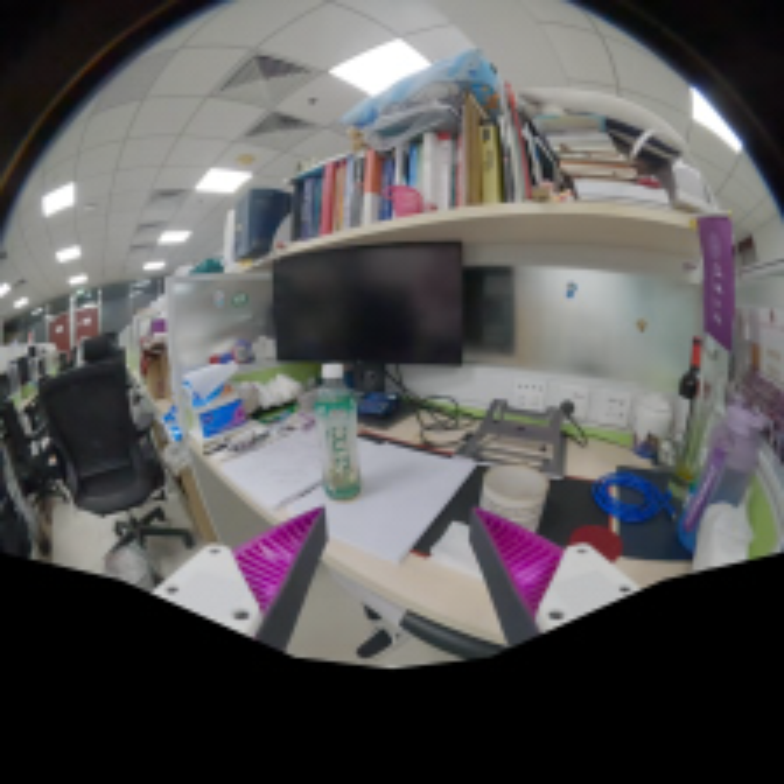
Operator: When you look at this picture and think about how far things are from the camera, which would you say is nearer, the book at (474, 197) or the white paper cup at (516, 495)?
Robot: The white paper cup.
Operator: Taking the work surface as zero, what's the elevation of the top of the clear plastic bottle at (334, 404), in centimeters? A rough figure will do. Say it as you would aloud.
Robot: Twenty centimetres.
